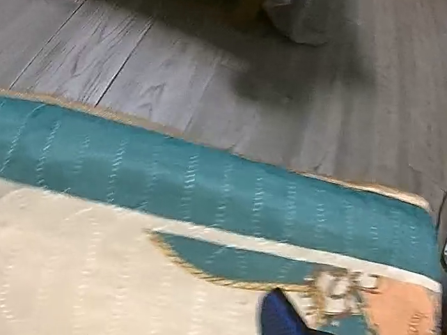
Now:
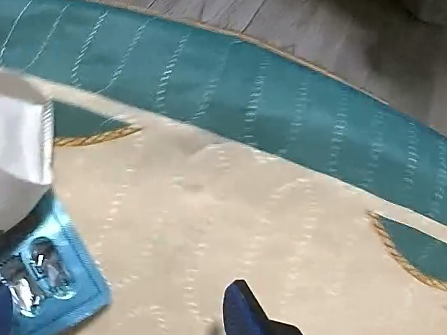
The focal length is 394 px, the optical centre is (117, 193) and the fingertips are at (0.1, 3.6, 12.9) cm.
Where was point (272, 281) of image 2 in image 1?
[68, 290]
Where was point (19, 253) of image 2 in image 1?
out of view
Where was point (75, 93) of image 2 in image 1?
out of view
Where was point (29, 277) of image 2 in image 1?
out of view
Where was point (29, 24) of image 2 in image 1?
out of view
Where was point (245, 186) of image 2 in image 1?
[41, 219]
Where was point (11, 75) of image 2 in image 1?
out of view
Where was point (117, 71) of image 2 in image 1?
out of view
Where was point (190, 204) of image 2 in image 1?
[0, 236]
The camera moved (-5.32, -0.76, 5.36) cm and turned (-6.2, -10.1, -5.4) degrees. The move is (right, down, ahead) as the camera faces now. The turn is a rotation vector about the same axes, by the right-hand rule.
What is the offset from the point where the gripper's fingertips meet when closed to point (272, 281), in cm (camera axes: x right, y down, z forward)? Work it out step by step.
Same point in image 1: (68, 290)
Lens distortion: too large to triangulate
Depth ≈ 13.7 cm
Right of the camera ≈ 5.8 cm
Down from the camera ≈ 3.3 cm
Offset = (right, down, depth) − fingertips = (5.8, 3.3, 13.7) − (0.1, 3.6, 12.9) = (5.7, -0.3, 0.8) cm
Between the fingers? no
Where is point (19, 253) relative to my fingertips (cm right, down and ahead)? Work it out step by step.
Same point in image 1: out of view, so can't triangulate
Depth ≈ 13.9 cm
Right of the camera ≈ -3.6 cm
Down from the camera ≈ 2.2 cm
Offset = (right, down, depth) − fingertips = (-3.6, 2.2, 13.9) − (0.1, 3.6, 12.9) = (-3.7, -1.4, 1.0) cm
Between the fingers? maybe
